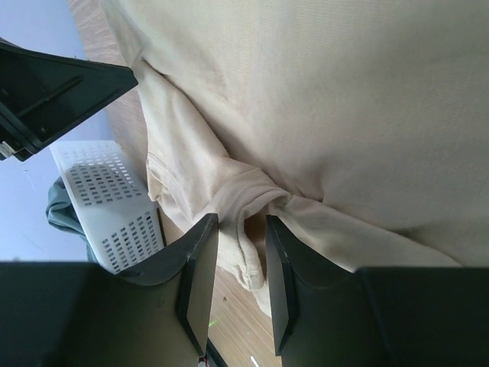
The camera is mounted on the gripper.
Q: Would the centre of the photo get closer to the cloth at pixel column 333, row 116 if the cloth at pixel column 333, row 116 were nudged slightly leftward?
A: Yes.
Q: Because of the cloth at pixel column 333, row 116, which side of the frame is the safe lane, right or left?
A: Left.
